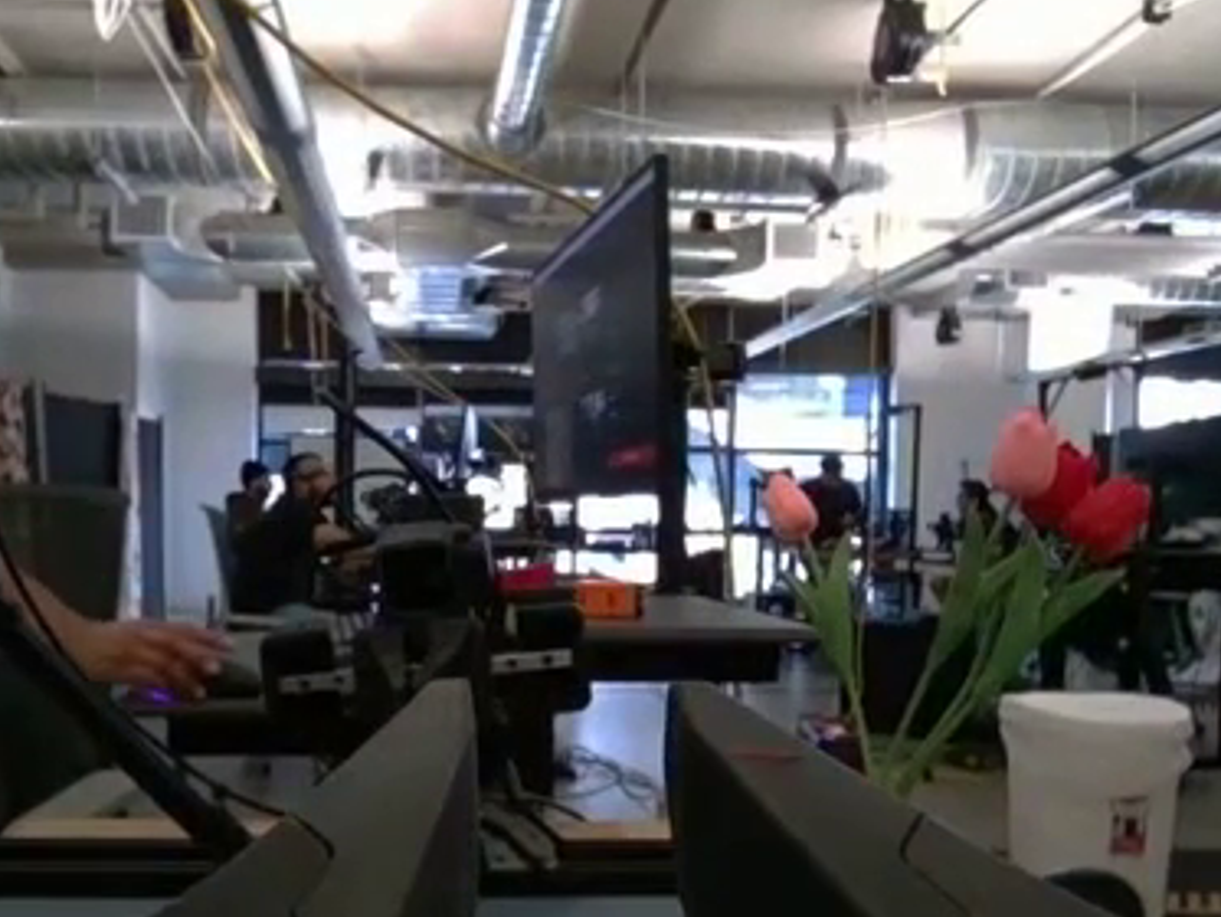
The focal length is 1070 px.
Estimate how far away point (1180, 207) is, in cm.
475.5
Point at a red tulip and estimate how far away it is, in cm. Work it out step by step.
Position in the image: (1104, 522)
Opposite edges: (1081, 547), (1141, 486)
Span in the image = sqrt((1141 - 1081)**2 + (547 - 486)**2) = 86 px
Real span ~ 4.6 cm
Depth = focal length * real span / span in the image = 1070 * 4.6 / 86 = 57.2 cm
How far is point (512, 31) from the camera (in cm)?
374.5
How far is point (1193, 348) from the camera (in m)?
5.41
